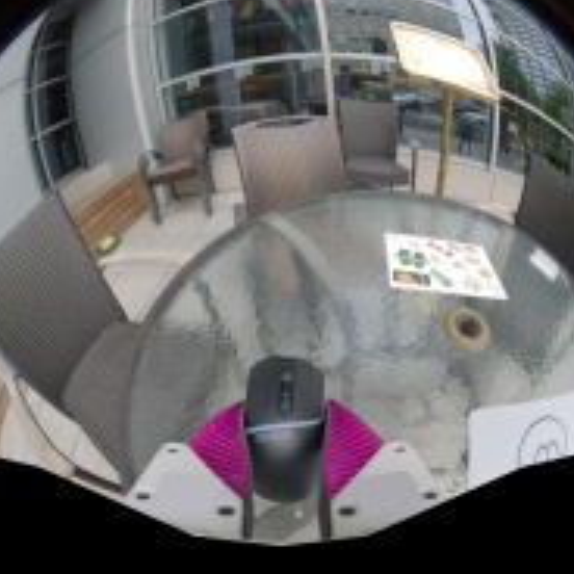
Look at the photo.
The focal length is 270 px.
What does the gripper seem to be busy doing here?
Picking up or placing a computer mouse
What depth does the camera see the mouse at (285, 428) at?
roughly 0.118 m
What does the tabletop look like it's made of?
It seems to be made of textured, see-through glass.
From where this photo was taken, how far away is the spot at (201, 101)?
roughly 2.405 m
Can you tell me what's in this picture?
A gripper with magenta pads holds a black computer mouse over a round glass patio table, with woven chairs, a sheet of small colourful pictures, a paper with a drawn symbol and a sign on a stand around it, beside a building with big windows.
